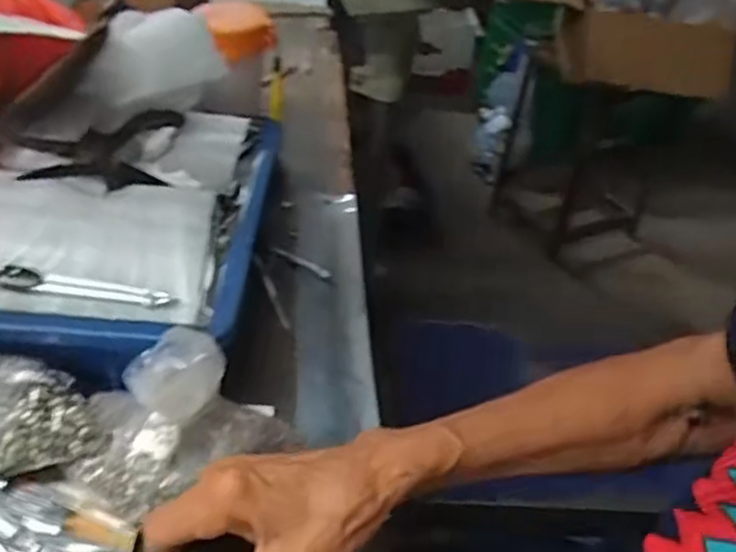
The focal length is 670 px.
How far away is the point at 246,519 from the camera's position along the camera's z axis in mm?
283

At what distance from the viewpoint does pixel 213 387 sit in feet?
1.06

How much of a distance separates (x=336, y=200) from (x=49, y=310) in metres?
0.31

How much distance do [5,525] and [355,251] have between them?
33.4 centimetres

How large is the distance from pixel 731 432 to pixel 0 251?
1.396ft

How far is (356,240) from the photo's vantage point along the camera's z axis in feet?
1.95

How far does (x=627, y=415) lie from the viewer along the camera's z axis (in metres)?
0.36

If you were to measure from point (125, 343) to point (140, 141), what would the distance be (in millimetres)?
190

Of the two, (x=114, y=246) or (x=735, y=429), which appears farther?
(x=114, y=246)

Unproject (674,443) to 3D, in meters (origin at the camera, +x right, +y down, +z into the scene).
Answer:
(0.167, 0.091, 0.372)

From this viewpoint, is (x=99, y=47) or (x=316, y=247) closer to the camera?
(x=99, y=47)

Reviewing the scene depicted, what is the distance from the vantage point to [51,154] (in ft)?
1.40

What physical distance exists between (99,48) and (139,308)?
7.56 inches

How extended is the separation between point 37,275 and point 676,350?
36.3 cm

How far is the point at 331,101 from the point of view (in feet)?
2.84

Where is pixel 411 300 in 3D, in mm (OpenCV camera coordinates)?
(90, 50, 1384)

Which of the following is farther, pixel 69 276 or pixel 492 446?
pixel 69 276

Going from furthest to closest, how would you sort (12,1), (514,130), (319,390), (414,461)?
(514,130) > (12,1) > (319,390) > (414,461)

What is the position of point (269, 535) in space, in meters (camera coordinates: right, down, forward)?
(-0.042, 0.111, 0.288)

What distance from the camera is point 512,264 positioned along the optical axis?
1.64 m

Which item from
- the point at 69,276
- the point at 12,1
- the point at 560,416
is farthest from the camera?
the point at 12,1

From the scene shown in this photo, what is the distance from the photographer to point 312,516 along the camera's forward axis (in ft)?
0.95

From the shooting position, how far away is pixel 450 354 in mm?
1316
